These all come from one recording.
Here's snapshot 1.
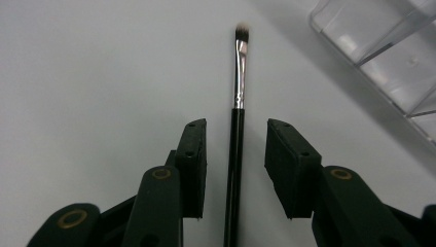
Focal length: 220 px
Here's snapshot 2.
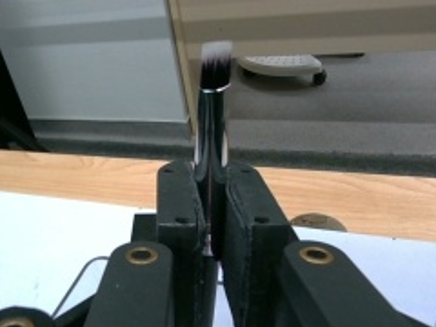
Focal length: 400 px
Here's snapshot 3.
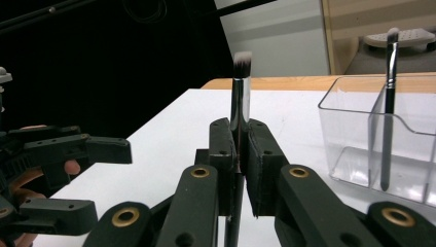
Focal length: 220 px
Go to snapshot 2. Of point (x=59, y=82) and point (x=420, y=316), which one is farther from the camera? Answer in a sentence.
The farther one is point (x=59, y=82).
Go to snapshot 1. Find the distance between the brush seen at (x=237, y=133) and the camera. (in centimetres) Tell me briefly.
Roughly 12.9 cm.
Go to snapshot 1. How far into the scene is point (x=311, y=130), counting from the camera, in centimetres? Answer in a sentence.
It's 13.1 cm away.
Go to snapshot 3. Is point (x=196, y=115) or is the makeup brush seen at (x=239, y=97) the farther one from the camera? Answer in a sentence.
Point (x=196, y=115) is the farther one.
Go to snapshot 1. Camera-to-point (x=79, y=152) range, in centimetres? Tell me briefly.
About 12.9 cm from the camera.
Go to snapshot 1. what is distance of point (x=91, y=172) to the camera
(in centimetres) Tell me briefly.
Roughly 12.8 cm.
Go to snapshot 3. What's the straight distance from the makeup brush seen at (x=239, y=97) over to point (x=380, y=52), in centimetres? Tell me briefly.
Somewhere around 198.8 cm.
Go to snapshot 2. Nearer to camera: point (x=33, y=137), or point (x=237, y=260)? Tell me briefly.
Point (x=237, y=260), I think.
